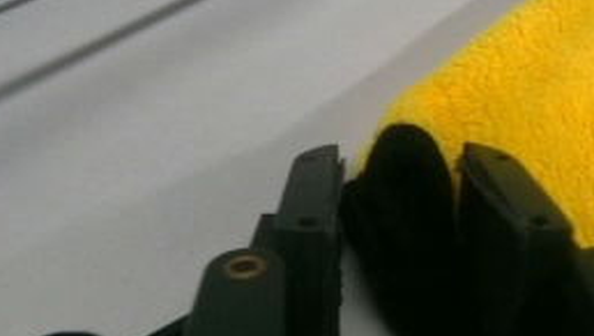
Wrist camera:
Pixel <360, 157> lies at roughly 120 millimeters from the camera.
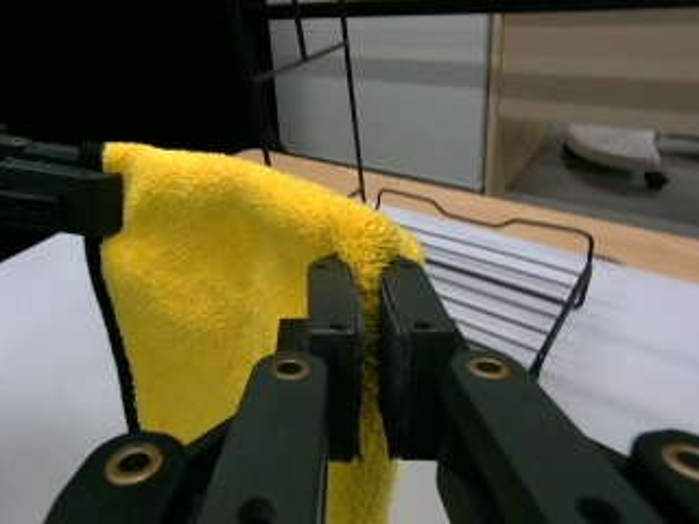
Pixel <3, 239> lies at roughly 1400 millimeters from the camera.
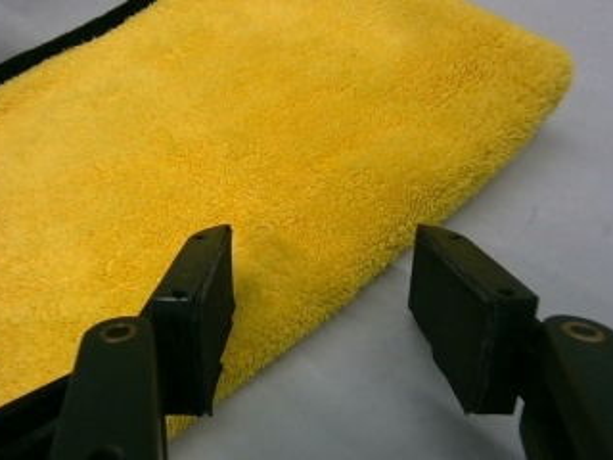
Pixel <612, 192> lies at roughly 127 millimeters from the camera.
